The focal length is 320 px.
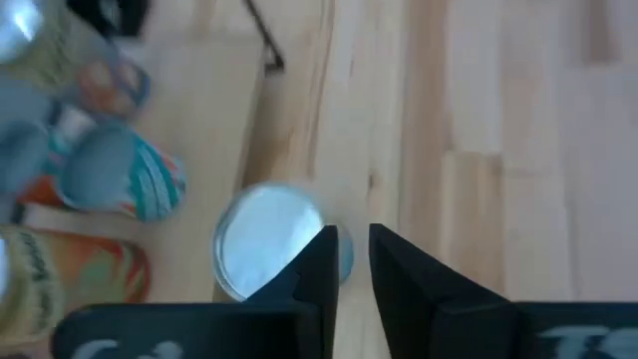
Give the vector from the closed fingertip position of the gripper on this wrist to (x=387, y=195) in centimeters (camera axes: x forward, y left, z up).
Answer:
(15.5, -4.3, 0.8)

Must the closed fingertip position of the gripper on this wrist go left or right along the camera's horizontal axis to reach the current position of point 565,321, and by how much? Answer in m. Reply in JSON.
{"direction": "right", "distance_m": 0.017}

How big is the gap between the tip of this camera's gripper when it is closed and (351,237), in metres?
0.15

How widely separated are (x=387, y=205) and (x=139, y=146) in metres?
0.19

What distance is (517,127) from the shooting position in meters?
0.25

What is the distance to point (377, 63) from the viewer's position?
0.979 feet

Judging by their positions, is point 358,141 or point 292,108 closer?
point 358,141

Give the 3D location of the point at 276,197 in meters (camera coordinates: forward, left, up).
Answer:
(0.189, 0.027, -0.009)

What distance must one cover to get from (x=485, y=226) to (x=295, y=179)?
0.16 m

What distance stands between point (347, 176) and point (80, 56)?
8.92 inches

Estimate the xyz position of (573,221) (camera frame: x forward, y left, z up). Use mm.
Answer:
(228, -180, -28)

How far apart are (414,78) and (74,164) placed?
0.27 meters

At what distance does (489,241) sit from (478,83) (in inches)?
5.21

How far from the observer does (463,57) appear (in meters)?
0.28

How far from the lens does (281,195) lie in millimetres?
189

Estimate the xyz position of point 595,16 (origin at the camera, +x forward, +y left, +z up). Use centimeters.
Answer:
(26.3, -22.5, 13.6)

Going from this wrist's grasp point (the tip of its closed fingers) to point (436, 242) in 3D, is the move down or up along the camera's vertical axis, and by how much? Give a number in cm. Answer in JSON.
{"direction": "down", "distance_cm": 2.7}

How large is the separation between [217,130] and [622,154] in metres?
0.31

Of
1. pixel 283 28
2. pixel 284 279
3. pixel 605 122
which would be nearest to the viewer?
pixel 284 279

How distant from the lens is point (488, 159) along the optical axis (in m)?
0.25

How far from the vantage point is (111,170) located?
0.698 ft

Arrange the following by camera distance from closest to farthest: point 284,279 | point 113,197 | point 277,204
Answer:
point 284,279
point 277,204
point 113,197

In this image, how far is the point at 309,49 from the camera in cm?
32.0

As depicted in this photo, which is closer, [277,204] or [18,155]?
[277,204]

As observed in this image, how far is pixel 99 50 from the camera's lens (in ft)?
0.84

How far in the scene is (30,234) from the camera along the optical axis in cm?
18.3
